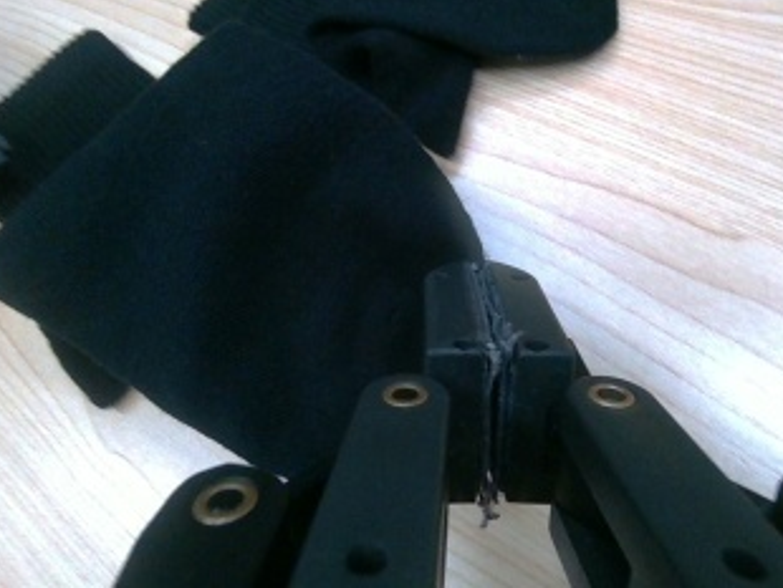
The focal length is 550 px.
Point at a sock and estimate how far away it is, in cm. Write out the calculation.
Location: (218, 253)
Opposite edges: (144, 390), (350, 84)
Size in pixels = √((350 − 144)² + (390 − 84)²) = 369 px
True size ≈ 10.0 cm
Depth = focal length × true size / size in pixels = 550 × 10.0 / 369 = 14.9 cm
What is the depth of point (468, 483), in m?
0.083
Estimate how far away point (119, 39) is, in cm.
22.1
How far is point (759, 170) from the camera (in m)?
0.155
